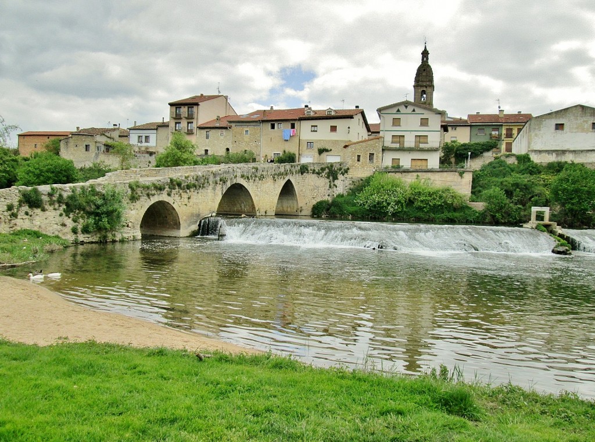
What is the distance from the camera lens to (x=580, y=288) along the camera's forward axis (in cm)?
1399

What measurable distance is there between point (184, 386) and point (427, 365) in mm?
3850

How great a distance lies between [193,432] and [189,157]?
127 ft

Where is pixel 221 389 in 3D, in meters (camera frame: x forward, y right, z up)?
(4.80, -0.80, -1.77)

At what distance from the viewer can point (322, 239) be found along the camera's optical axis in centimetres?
2412

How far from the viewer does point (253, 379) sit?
5.14 metres

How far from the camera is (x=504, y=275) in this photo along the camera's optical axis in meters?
16.1

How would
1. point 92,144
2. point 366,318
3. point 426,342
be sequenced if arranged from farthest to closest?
point 92,144 → point 366,318 → point 426,342

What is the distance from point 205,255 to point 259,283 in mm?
5983

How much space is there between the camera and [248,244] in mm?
23672

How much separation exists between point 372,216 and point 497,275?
23621 millimetres

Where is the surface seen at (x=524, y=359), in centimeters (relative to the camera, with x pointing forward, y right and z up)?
(743, 369, -225)

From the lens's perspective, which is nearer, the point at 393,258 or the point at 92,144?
the point at 393,258

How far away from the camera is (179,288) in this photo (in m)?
12.4

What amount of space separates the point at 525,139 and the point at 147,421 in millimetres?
48369

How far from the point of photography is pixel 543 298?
40.6ft

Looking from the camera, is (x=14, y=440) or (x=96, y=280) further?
(x=96, y=280)

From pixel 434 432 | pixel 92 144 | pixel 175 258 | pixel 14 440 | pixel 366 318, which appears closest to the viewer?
pixel 14 440

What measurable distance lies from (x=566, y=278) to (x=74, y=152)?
180 feet

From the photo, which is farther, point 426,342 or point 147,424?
point 426,342

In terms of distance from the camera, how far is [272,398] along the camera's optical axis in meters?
4.61

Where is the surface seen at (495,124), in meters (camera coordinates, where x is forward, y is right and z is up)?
(55.81, 24.28, 11.87)

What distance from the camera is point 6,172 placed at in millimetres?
37844
